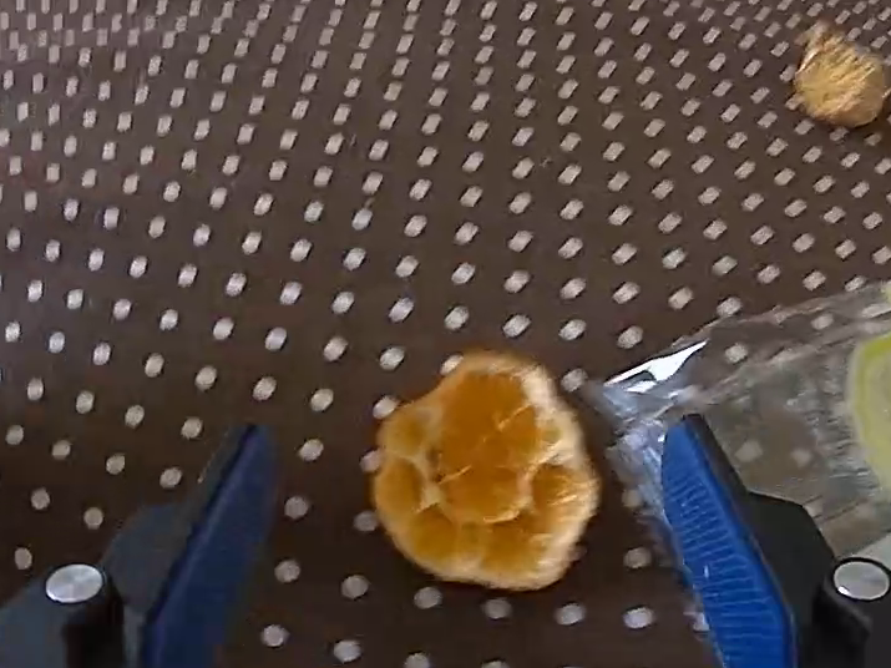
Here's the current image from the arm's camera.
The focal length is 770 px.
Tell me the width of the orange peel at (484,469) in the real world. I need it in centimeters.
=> ~3.8 cm.
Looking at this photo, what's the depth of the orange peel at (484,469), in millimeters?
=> ~127 mm.
